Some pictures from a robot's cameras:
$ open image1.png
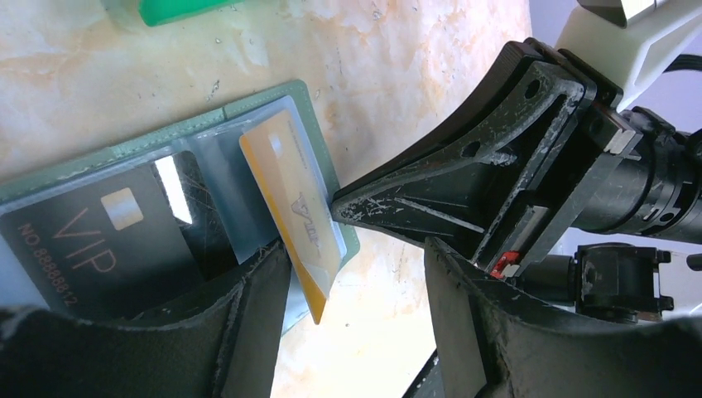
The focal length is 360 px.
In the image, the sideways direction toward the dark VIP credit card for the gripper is left.
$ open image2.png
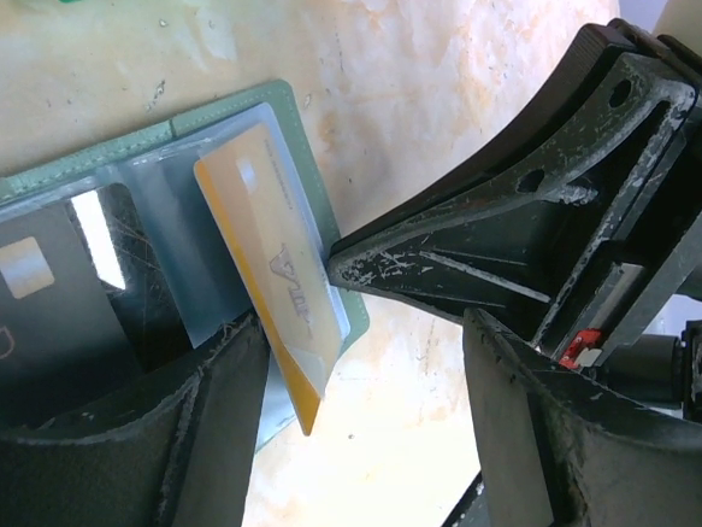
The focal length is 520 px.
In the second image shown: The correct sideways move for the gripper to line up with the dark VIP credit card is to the left.
